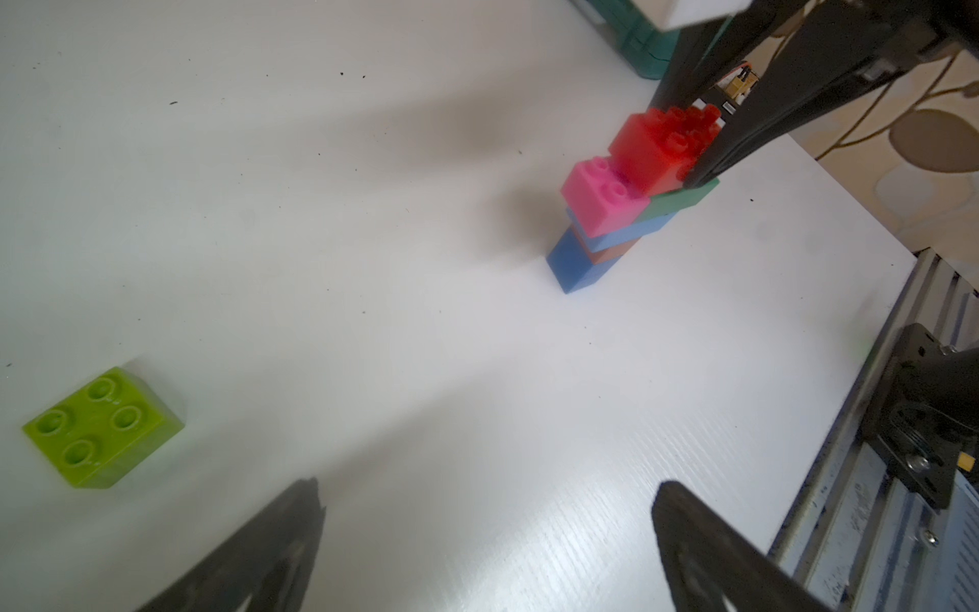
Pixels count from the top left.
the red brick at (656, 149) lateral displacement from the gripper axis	Right: 7.9 centimetres.
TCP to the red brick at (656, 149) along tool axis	11.2 centimetres.
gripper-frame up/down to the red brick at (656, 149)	Up: 7.6 centimetres.
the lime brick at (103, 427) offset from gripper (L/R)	Left: 15.3 centimetres.
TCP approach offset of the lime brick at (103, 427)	3.8 centimetres.
